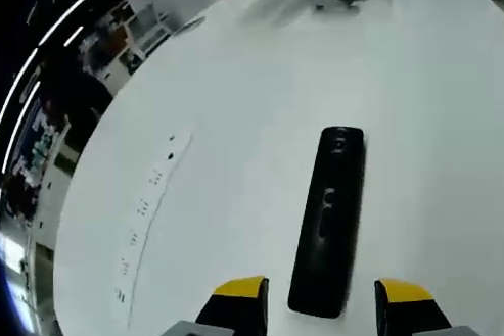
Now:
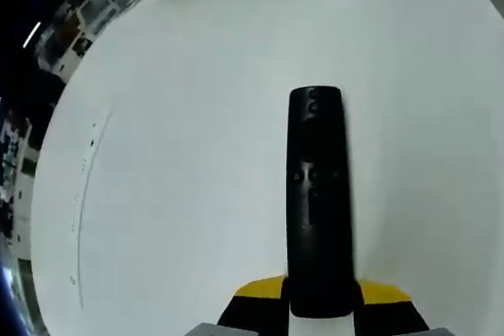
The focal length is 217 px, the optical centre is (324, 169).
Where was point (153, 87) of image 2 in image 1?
[257, 114]
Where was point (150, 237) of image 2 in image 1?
[268, 272]
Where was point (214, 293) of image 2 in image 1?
[351, 325]
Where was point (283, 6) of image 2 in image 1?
[385, 53]
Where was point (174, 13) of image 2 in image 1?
[258, 41]
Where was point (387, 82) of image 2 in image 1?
[488, 135]
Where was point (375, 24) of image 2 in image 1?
[467, 80]
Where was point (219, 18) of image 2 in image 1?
[320, 55]
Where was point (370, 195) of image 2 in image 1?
[488, 228]
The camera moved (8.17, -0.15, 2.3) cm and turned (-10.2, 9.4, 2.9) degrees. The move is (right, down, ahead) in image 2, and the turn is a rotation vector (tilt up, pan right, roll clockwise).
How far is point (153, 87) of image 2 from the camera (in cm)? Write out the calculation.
Match in image 1: (257, 114)
Lens distortion: too large to triangulate
Depth ≈ 17.9 cm
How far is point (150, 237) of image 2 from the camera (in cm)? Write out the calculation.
Match in image 1: (268, 272)
Lens distortion: too large to triangulate
Depth ≈ 13.3 cm
